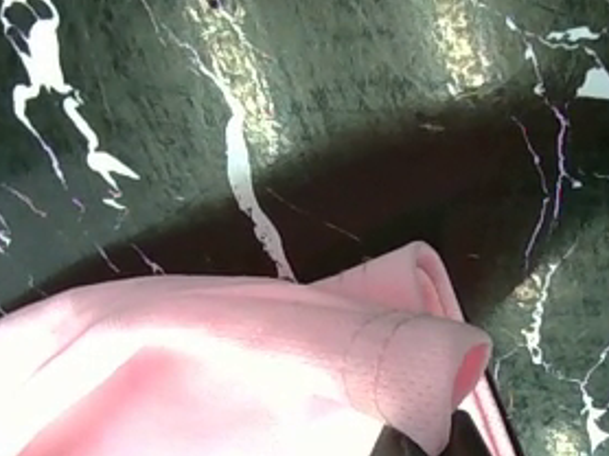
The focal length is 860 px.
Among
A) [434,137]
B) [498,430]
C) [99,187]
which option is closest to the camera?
[434,137]

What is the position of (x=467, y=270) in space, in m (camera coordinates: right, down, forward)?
(0.033, 0.009, 0.174)

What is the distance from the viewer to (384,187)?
0.173 m

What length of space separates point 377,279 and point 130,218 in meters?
0.071

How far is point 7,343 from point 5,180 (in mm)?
49

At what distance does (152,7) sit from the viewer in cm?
17.7

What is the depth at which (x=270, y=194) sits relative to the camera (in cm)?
18.9

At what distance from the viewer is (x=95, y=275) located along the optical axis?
23.4 cm

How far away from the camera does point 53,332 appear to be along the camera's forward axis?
0.773 feet

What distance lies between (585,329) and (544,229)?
2.5cm

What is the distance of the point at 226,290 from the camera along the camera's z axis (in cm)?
19.1

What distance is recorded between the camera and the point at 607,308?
16.2 cm

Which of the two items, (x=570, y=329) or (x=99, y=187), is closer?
(x=570, y=329)

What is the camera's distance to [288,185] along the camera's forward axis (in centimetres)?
18.5

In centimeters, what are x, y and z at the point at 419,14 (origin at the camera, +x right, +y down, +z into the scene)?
(2.0, -3.6, 14.9)

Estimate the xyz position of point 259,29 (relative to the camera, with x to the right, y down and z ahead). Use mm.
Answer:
(-8, -37, 168)

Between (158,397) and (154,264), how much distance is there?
33 mm

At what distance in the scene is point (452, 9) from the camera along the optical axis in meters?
0.146

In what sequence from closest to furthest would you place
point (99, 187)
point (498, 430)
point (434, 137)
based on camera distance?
1. point (434, 137)
2. point (498, 430)
3. point (99, 187)

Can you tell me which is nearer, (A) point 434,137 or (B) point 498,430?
(A) point 434,137

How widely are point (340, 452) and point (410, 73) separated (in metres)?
0.087

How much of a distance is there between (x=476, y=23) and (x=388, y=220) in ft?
0.154
